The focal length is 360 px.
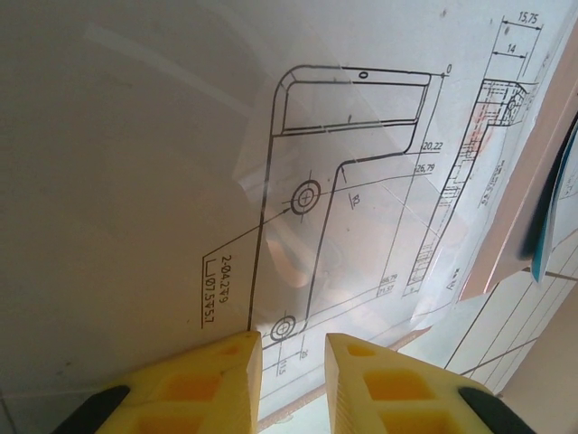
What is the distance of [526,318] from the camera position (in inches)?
14.43

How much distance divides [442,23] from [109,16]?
68 mm

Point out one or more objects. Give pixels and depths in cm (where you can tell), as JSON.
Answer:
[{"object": "drawing sheet", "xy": [136, 136], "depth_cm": 5.2}, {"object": "teal sheet", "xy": [553, 208]}]

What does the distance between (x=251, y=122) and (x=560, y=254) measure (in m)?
0.37

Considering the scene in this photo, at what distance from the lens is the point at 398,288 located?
126 millimetres

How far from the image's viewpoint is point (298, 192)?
0.08m

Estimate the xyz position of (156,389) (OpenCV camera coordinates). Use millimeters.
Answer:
(-24, 31, 64)

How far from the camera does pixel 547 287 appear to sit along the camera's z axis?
36.5 centimetres

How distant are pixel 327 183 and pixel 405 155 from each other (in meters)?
0.03

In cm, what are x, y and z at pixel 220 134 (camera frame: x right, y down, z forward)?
(-1.1, -1.4, 6.1)

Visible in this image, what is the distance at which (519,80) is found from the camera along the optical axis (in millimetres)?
110

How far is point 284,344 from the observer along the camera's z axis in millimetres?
100

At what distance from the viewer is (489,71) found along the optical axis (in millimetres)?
98

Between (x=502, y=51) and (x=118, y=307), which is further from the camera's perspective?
(x=502, y=51)

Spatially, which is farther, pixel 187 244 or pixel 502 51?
pixel 502 51

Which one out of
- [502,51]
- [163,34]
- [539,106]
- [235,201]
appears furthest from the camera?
[539,106]

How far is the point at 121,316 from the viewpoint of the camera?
6.4 centimetres

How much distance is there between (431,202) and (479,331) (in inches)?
7.56
